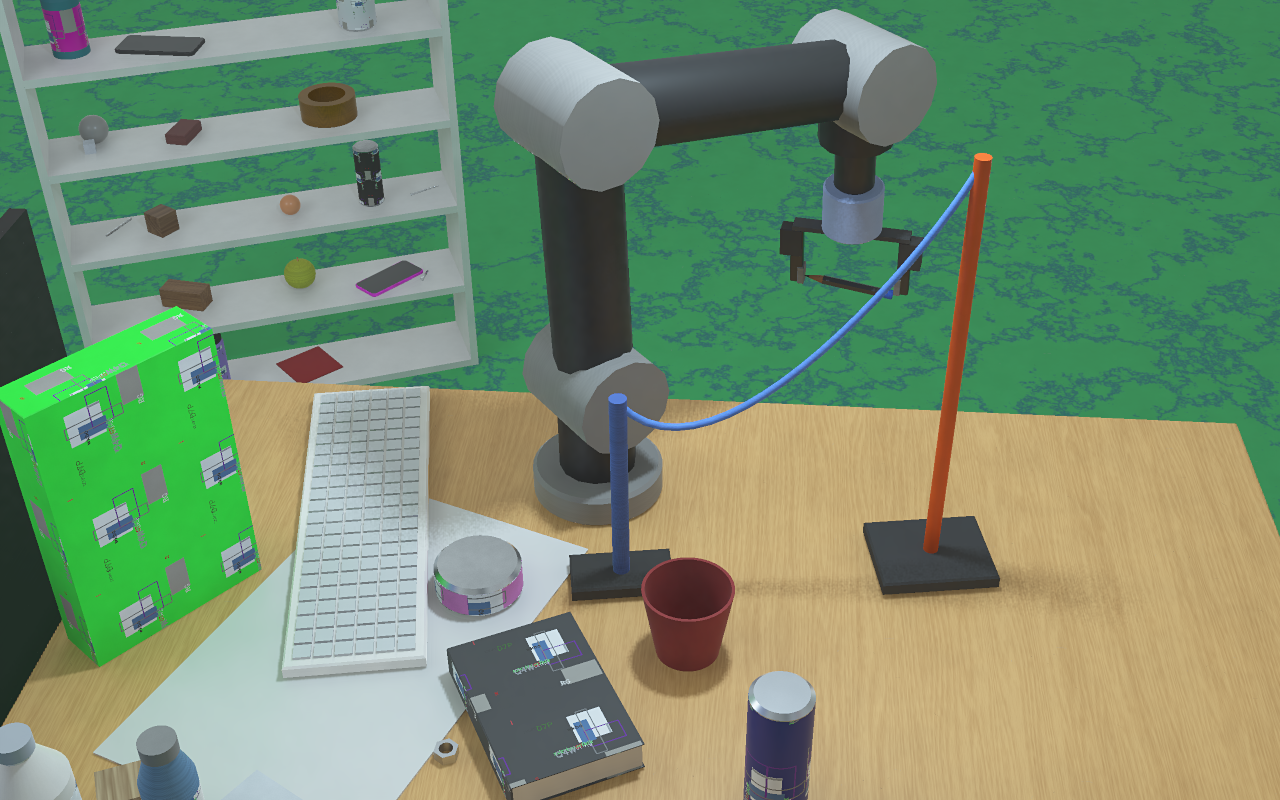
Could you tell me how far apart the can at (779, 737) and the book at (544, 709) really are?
0.8 ft.
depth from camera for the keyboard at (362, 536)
5.0 ft.
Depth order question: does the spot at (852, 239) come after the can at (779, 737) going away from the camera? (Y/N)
Y.
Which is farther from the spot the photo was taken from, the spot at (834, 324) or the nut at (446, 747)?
The spot at (834, 324).
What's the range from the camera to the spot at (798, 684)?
3.9 ft.
